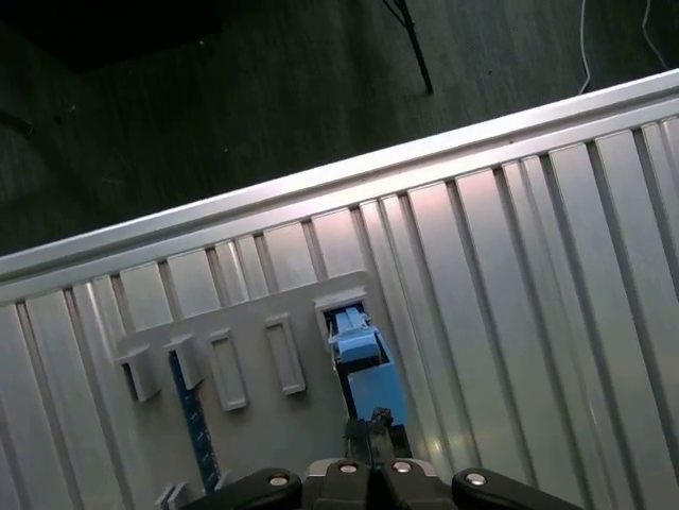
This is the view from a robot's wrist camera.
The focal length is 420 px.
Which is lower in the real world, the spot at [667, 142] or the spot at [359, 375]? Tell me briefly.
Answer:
The spot at [667, 142] is lower.
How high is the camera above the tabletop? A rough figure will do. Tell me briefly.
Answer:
It's 33 cm up.
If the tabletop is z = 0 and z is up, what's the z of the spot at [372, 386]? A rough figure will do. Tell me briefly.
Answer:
It's 16 cm up.
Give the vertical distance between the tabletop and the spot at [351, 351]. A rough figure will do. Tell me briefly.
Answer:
Its height is 16 cm.
